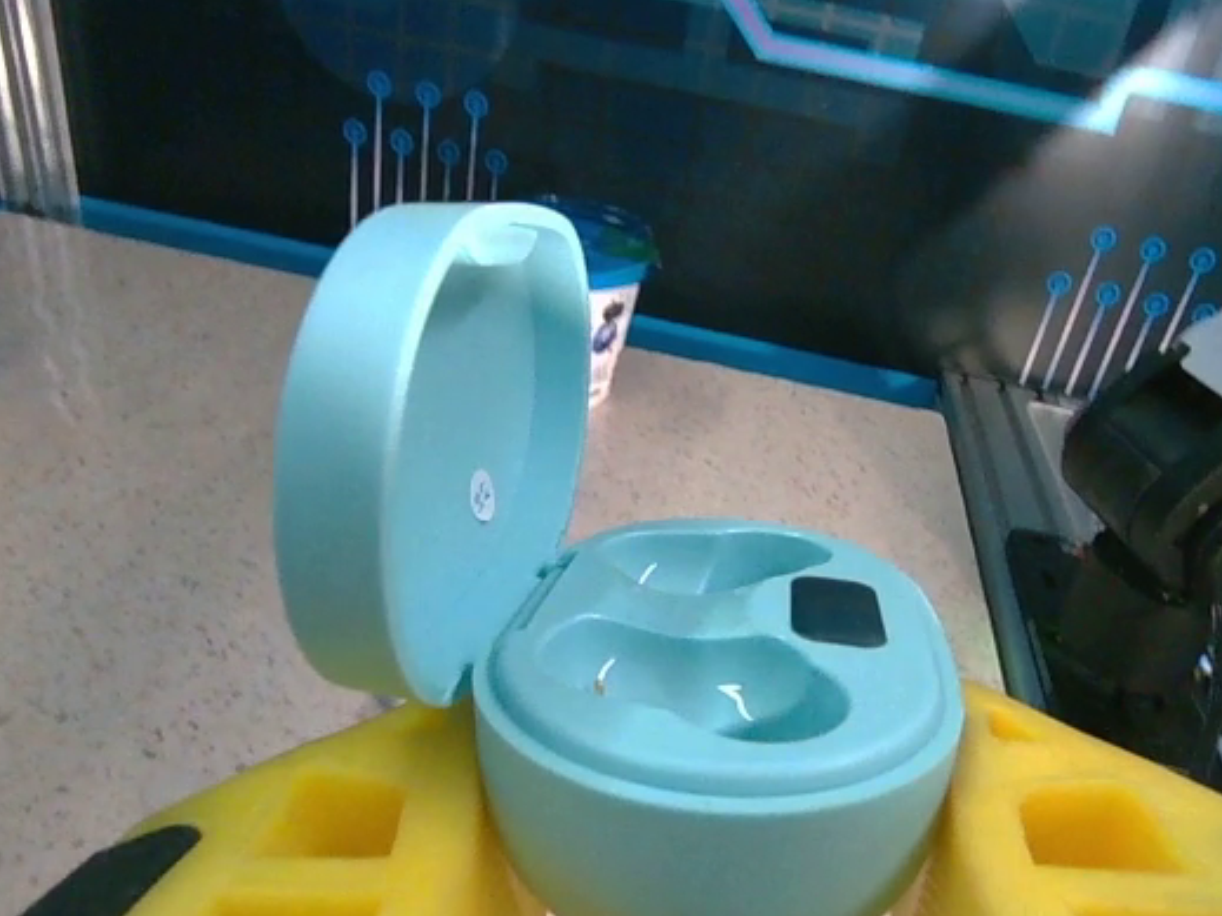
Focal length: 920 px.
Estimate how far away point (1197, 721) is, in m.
0.405
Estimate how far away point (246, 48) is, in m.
0.666
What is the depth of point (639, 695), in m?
0.073
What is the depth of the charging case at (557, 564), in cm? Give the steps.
Physical span ≈ 5.7 cm
Edges: (308, 304), (886, 909)
Span in the image = √((886 - 308)² + (909 - 304)²) = 837 px
Depth = focal length × physical span / span in the image = 920 × 5.7 / 837 = 6.3 cm
